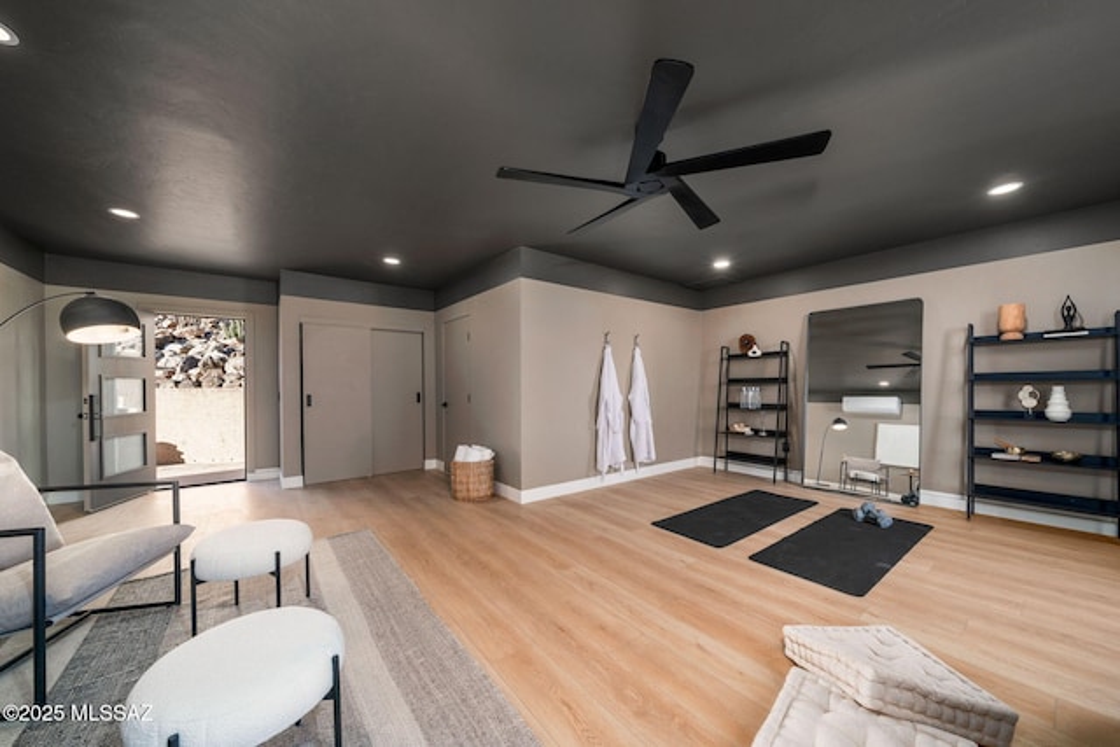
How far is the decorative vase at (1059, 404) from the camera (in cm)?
316.0
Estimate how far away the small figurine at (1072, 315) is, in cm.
319.9
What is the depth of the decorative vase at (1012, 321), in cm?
333.4
